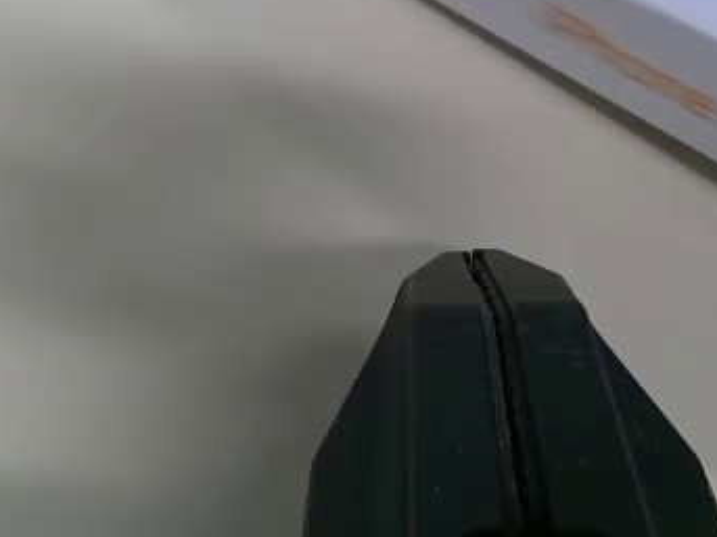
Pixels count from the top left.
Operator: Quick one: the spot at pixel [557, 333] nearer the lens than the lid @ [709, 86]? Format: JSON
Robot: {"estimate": true}
